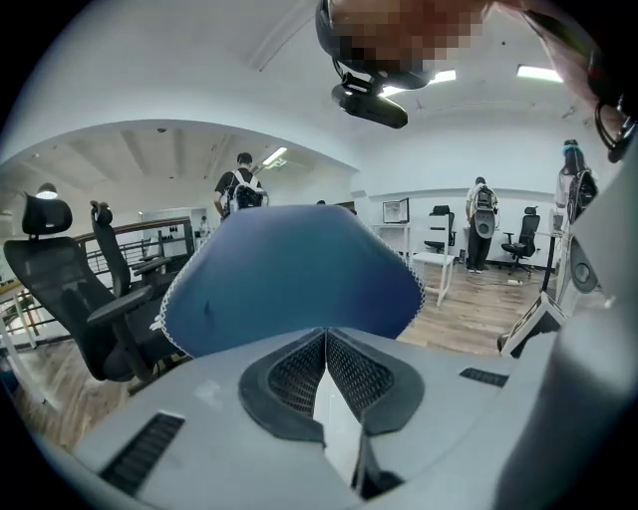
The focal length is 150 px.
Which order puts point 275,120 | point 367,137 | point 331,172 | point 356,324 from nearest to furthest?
point 356,324, point 275,120, point 367,137, point 331,172

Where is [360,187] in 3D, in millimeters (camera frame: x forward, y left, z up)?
(3369, -932, 1607)

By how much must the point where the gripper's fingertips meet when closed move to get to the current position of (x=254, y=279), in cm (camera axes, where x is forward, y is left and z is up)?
(12.0, 11.6, 1.3)

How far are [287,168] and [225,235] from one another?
5.63 meters

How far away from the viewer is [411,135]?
2.33m

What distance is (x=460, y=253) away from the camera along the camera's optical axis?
2.30 metres

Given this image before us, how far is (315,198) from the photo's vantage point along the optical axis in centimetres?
459.5

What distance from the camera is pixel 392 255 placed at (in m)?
0.26

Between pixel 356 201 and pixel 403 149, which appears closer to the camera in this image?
pixel 403 149

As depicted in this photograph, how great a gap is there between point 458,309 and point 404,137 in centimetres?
330.1

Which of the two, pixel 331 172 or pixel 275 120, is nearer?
pixel 275 120

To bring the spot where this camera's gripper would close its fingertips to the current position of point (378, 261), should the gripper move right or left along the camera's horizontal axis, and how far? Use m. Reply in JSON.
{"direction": "right", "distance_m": 0.094}

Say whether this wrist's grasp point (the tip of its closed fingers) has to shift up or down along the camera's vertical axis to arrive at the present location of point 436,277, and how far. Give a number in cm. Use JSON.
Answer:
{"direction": "down", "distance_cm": 26.5}

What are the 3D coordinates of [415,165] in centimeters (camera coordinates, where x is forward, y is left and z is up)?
(249.1, -189.3, 179.9)

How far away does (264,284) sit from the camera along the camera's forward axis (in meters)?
0.23

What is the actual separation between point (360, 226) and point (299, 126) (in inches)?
102.75

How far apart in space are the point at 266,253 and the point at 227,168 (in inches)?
233.75

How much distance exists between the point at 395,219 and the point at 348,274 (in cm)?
309.7

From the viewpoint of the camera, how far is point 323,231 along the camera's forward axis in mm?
268

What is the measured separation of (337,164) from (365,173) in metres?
0.78

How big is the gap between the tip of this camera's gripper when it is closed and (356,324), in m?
0.16

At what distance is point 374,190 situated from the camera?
3239 millimetres

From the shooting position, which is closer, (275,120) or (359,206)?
(275,120)

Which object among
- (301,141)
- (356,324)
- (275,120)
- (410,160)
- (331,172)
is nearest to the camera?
(356,324)

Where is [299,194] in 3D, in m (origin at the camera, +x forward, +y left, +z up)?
(4.944, 0.754, 2.069)

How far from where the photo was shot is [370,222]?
3574 mm

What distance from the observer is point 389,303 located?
24.9 centimetres
